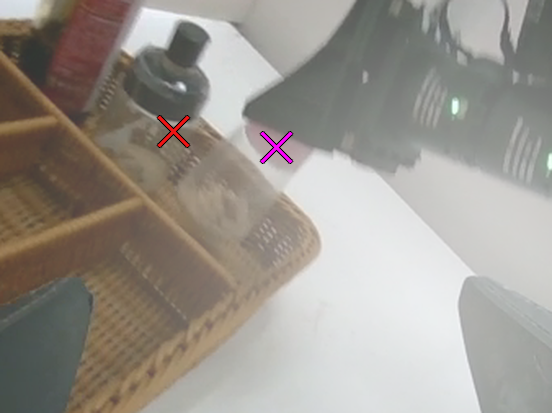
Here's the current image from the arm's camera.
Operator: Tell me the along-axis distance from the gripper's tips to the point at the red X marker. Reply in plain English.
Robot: The forward offset of the point at the red X marker from the gripper's fingertips along the approach axis is 25 cm.
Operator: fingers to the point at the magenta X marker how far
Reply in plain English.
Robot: The point at the magenta X marker sits 27 cm from the gripper's fingertips.
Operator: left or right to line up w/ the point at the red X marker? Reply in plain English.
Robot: To reach the point at the red X marker, the hand has to go left.
